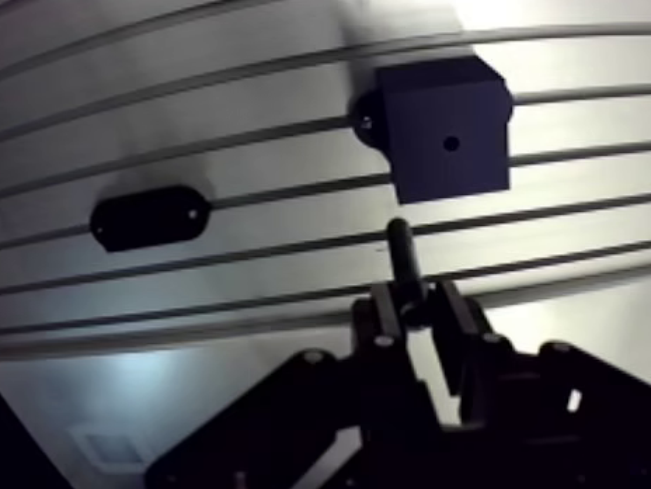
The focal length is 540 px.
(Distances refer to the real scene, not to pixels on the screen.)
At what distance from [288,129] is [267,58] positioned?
5.8cm

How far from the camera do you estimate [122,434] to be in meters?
0.560

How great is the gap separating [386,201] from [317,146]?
0.228 ft

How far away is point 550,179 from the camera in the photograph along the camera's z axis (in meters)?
0.405

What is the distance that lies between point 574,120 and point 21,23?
431mm

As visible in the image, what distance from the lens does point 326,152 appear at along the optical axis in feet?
1.305

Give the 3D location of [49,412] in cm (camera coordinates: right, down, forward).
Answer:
(-31.9, 19.4, 54.4)

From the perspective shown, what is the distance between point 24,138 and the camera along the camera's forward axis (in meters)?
0.387

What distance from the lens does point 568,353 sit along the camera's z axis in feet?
0.419

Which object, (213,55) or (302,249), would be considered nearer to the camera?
(213,55)

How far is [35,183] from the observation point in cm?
41.4

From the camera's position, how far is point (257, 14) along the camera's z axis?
1.123ft

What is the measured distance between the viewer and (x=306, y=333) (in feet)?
1.572

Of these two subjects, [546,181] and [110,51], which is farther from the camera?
[546,181]

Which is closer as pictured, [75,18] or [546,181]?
[75,18]

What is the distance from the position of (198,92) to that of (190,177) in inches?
2.77

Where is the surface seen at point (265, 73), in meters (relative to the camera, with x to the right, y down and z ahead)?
(-0.042, -0.120, 0.366)

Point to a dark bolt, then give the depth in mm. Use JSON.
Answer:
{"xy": [403, 255], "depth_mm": 190}

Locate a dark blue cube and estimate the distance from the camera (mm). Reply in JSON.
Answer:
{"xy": [442, 127], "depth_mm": 313}
